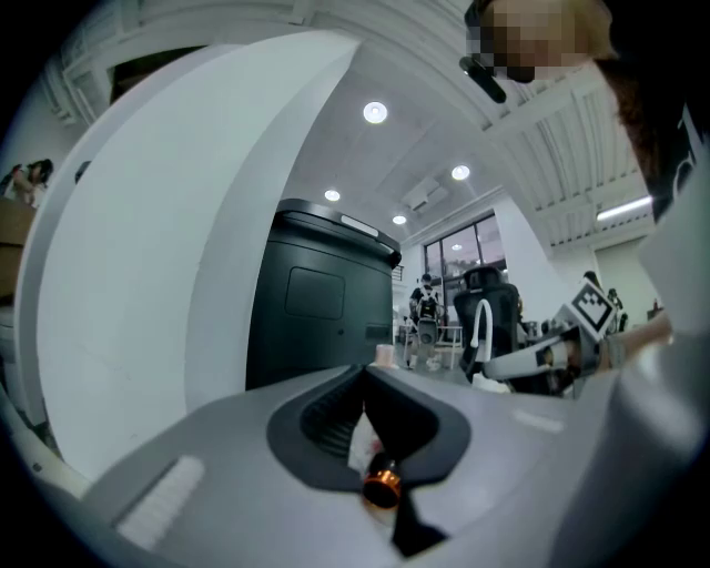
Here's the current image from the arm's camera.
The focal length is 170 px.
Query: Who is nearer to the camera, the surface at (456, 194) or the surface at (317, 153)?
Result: The surface at (317, 153)
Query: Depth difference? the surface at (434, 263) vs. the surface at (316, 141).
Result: About 9 feet
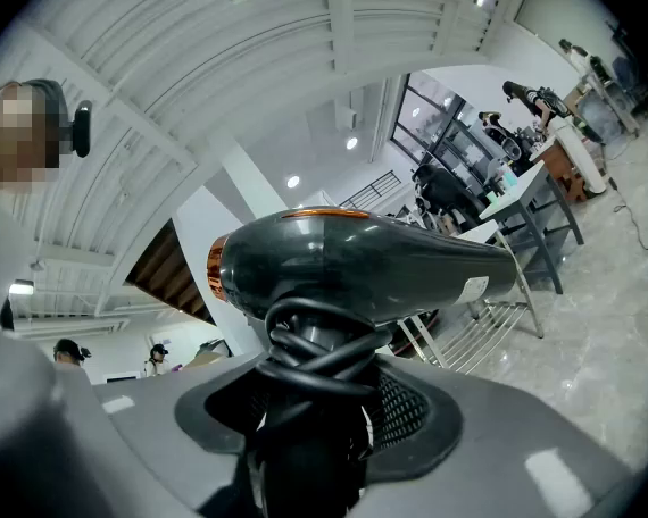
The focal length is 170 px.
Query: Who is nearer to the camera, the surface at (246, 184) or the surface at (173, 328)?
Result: The surface at (246, 184)
